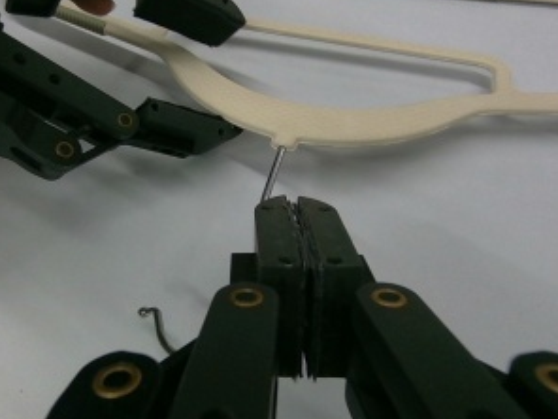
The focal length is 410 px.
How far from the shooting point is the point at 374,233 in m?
0.153

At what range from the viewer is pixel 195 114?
152 mm

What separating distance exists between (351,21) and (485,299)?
140 mm

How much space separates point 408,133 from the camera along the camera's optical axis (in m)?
0.151

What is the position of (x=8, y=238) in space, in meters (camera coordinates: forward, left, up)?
(0.160, 0.110, -0.012)

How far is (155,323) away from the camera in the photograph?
5.56 inches

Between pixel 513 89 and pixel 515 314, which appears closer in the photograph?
pixel 515 314

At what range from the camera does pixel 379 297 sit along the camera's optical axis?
0.073 meters

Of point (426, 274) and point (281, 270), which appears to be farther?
point (426, 274)

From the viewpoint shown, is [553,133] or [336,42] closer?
[553,133]

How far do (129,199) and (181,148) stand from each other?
3.2 cm

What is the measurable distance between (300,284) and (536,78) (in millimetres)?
162

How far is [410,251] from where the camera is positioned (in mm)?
149

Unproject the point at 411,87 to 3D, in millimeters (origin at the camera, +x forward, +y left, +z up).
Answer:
(182, -58, 53)

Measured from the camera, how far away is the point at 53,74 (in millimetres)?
118

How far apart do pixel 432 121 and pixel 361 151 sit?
2.9cm

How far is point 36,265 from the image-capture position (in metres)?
0.154

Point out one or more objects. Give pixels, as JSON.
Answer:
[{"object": "hanger", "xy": [383, 121]}]
